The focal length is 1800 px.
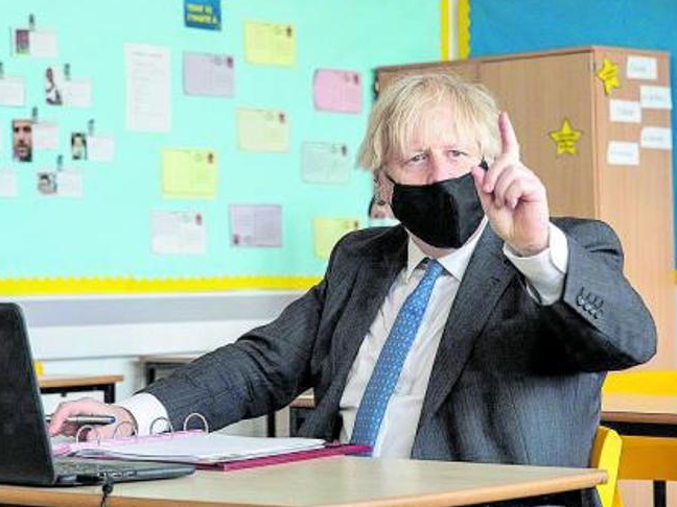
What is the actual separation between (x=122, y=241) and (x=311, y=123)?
1.00 m

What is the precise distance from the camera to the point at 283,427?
20.3ft

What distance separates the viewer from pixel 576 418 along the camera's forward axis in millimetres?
2716

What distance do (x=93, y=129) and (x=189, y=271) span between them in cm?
61

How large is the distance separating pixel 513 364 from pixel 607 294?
0.21m

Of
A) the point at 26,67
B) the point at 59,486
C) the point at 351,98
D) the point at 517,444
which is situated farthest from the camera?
the point at 351,98

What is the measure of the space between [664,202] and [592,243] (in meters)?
3.68

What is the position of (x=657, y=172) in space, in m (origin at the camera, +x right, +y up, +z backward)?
(1.11, 0.28, -6.31)

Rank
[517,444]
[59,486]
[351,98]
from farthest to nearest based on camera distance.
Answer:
[351,98], [517,444], [59,486]

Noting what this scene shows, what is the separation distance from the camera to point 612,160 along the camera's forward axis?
6.21m

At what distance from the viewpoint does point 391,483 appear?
7.00 feet

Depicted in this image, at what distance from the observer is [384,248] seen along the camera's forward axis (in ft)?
9.97

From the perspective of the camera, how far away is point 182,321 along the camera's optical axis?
6037 mm

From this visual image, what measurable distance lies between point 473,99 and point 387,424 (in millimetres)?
537

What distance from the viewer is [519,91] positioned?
253 inches

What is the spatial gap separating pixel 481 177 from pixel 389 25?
14.5 ft

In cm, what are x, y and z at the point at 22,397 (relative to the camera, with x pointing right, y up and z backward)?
(-38, -17, -215)

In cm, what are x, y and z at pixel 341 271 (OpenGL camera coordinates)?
(0, -3, -305)

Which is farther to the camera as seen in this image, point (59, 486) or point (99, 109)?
point (99, 109)

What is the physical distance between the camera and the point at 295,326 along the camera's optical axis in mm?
3064

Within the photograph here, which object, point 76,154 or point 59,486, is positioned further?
point 76,154

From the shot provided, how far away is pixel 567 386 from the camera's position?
2716 mm

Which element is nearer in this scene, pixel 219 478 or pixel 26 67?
pixel 219 478
